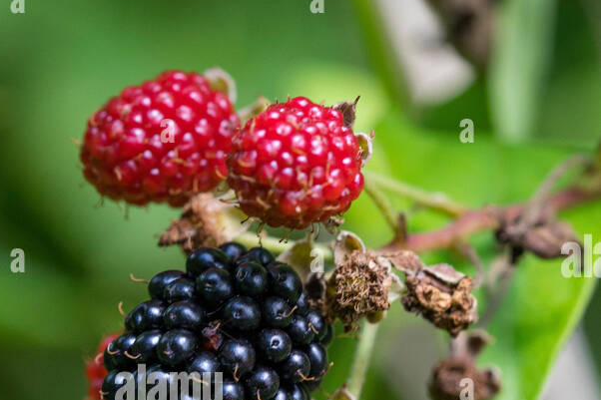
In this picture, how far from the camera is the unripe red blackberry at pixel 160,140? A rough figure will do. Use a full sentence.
Along the camera's viewing axis, the unripe red blackberry at pixel 160,140 is 17 cm out.
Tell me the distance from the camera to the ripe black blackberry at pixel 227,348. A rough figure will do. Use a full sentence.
The ripe black blackberry at pixel 227,348 is at a depth of 16 cm.
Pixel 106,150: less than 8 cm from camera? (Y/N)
N
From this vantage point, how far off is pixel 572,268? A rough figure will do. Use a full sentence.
In this image, the depth of pixel 572,268 is roughly 19 cm.
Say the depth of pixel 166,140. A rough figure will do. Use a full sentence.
The depth of pixel 166,140 is 17 cm.
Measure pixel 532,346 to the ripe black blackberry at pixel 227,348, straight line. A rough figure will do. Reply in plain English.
Straight-line distance, pixel 532,346 to the ripe black blackberry at pixel 227,348: 3 cm.
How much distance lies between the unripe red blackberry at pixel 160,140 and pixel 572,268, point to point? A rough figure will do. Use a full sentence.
The Euclidean distance from the unripe red blackberry at pixel 160,140 to pixel 572,268 measures 4 cm.
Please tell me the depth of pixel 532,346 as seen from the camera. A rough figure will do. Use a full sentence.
The camera sees pixel 532,346 at a depth of 18 cm.
